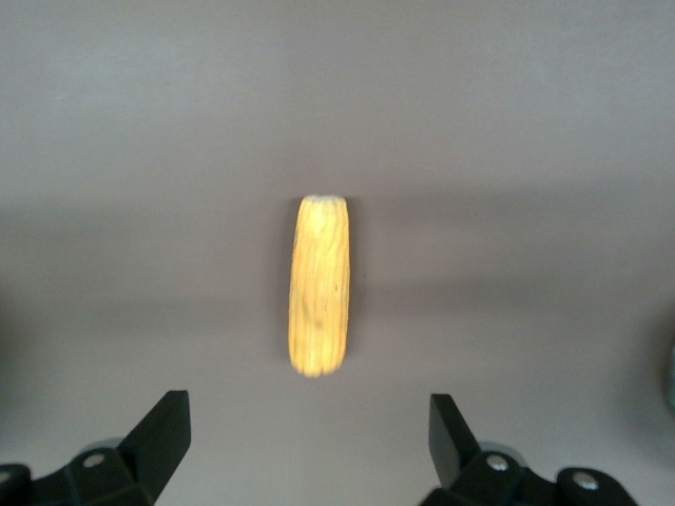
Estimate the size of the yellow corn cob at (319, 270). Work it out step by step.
Physical span ≈ 15.2 cm
Opposite edges: (315, 376), (323, 197)
Apparent span = √((323 - 315)² + (376 - 197)²) = 179 px
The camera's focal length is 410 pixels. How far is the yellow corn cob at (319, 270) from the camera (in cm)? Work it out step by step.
Depth = focal length · physical span / apparent span = 410 · 15.2 / 179 = 34.8 cm
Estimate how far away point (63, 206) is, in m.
0.344
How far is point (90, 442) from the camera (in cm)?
41.7
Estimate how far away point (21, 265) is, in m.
0.359
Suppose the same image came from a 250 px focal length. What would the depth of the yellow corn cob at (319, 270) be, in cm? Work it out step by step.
Depth = focal length · physical span / apparent span = 250 · 15.2 / 179 = 21.2 cm
